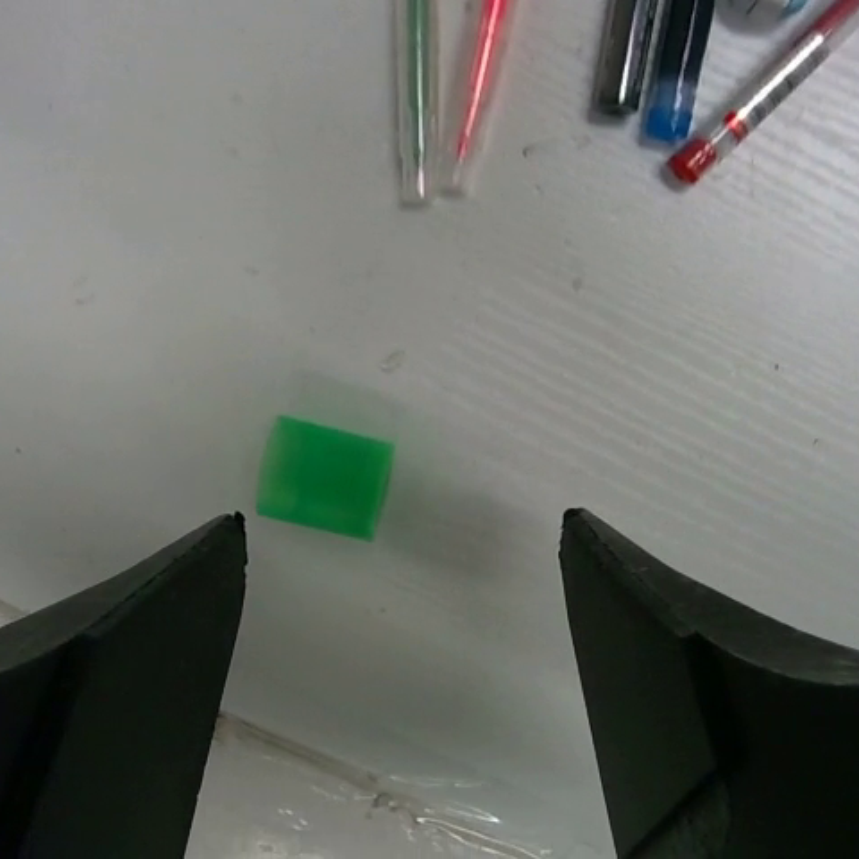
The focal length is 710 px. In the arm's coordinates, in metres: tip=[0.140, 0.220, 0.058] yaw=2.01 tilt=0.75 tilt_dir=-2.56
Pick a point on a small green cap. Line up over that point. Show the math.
Small green cap: pixel (323, 482)
Where the gripper would land: (427, 489)
Gap right in the image ≈ -0.027 m
Gap up in the image ≈ 0.002 m
Image right, in the arm's axes = (cos(yaw), sin(yaw)) = (cos(2.01), sin(2.01)) = (-0.425, 0.905)
Image up, in the arm's axes = (-sin(yaw), cos(yaw)) = (-0.905, -0.425)
Move = gap right × image right + gap up × image up = -0.027 × (-0.425, 0.905) + 0.002 × (-0.905, -0.425) = (0.010, -0.025) m
New position = tip + move = (0.140, 0.220) + (0.010, -0.025) = (0.150, 0.195) m
Distance to move = √(0.010² + (-0.025)²) = 0.027 m
Lined up to begin with (within 0.02 m)? 0.027 ≥ 0.02, so no
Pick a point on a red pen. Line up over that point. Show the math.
Red pen: pixel (811, 49)
Where the gripper would land: (427, 489)
Gap right in the image ≈ 0.085 m
Gap up in the image ≈ 0.099 m
Image right, in the arm's axes = (cos(yaw), sin(yaw)) = (cos(2.01), sin(2.01)) = (-0.425, 0.905)
Image up, in the arm's axes = (-sin(yaw), cos(yaw)) = (-0.905, -0.425)
Move = gap right × image right + gap up × image up = 0.085 × (-0.425, 0.905) + 0.099 × (-0.905, -0.425) = (-0.126, 0.035) m
New position = tip + move = (0.140, 0.220) + (-0.126, 0.035) = (0.014, 0.255) m
Distance to move = √((-0.126)² + 0.035²) = 0.131 m
Lined up to begin with (within 0.02 m)? 0.131 ≥ 0.02, so no
